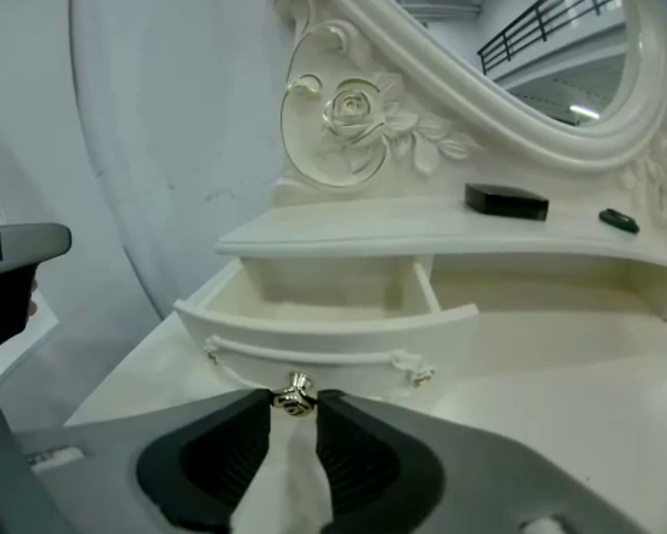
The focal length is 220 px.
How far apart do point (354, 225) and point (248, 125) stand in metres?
0.23

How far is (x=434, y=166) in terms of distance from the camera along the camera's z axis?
227 mm

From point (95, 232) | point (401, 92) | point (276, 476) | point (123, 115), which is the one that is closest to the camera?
point (276, 476)

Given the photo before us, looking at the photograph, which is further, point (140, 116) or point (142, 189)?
point (142, 189)

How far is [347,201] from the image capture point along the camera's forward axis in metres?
0.26

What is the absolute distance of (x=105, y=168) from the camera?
1.030 feet

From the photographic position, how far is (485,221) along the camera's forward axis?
0.16 metres

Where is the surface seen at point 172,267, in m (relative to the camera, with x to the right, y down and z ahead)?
(-0.370, -0.004, 0.415)

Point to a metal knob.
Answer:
[294, 401]

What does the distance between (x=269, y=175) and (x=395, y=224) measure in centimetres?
21.4

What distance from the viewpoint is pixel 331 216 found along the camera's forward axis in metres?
0.20

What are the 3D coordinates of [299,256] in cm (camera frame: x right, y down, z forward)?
(-2.3, -0.7, 14.9)

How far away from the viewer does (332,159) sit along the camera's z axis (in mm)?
242

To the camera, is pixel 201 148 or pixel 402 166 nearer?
pixel 402 166

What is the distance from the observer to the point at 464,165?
22.0 centimetres

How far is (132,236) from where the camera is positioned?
0.40 m

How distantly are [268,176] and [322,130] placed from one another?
110mm

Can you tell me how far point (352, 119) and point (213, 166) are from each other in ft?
0.76

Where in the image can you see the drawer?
(337,338)
